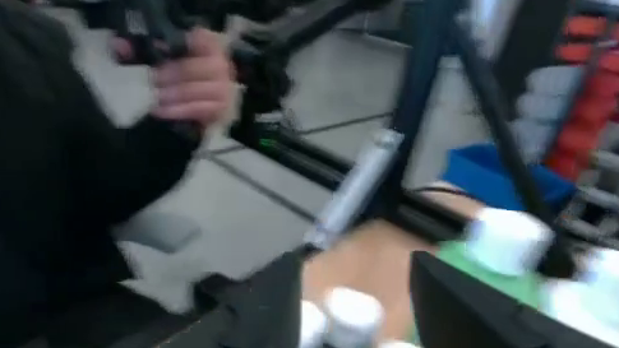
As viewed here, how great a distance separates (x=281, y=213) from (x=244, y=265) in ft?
1.511

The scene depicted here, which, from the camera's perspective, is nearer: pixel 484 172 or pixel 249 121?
pixel 249 121

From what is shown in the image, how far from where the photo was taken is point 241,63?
569mm

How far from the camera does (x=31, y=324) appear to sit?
512mm

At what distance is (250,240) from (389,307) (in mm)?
1495

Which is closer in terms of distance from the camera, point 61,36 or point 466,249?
point 466,249

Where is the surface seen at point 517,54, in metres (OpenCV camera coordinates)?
(1.539, -0.883, 3.089)

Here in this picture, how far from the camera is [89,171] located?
1.958ft

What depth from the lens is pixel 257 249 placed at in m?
1.758

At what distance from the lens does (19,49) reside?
0.550 meters

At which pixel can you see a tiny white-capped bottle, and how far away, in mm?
[350, 320], 204 mm

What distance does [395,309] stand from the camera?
35.8 cm

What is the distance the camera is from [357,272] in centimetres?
39.6

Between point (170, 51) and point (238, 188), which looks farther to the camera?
point (238, 188)

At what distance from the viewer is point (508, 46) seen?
10.341 feet

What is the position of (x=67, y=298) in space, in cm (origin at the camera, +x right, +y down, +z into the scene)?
(-33.4, 17.3, 56.5)

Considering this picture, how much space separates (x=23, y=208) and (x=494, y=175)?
185.8cm

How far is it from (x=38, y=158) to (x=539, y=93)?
2.240m
